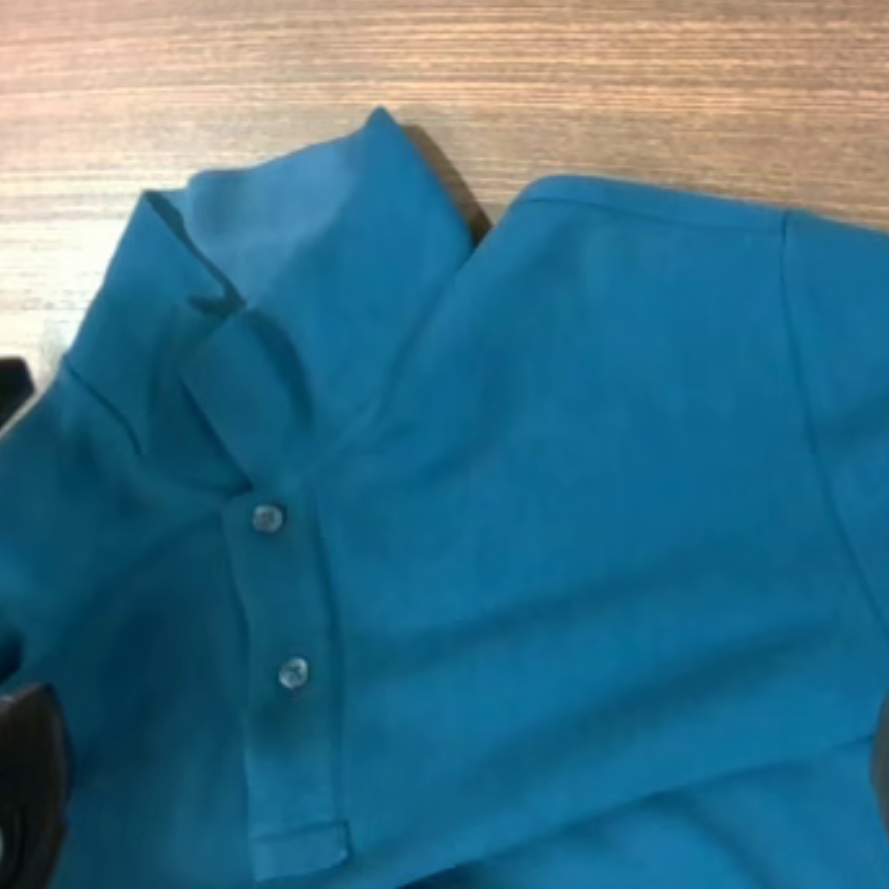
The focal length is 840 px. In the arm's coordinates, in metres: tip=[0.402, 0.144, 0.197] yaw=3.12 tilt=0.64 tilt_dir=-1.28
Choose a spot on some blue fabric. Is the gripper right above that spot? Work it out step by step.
Blue fabric: at (722, 466)
Going straight down, the gripper lands at: (621, 625)
Error right in the image ~ 0.035 m
Error up in the image ~ 0.053 m
Image right, in the arm's axes = (cos(yaw), sin(yaw)) = (cos(3.12), sin(3.12)) = (-1.000, 0.022)
Image up, in the arm's axes = (-sin(yaw), cos(yaw)) = (-0.022, -1.000)
Move = error right * image right + error up * image up = 0.035 * (-1.000, 0.022) + 0.053 * (-0.022, -1.000) = (-0.036, -0.052) m
Target = tip + move = (0.402, 0.144) + (-0.036, -0.052) = (0.366, 0.092) m
Distance to move = sqrt((-0.036)**2 + (-0.052)**2) = 0.063 m
Lined up (within 0.02 m)? 0.063 >= 0.02, so no
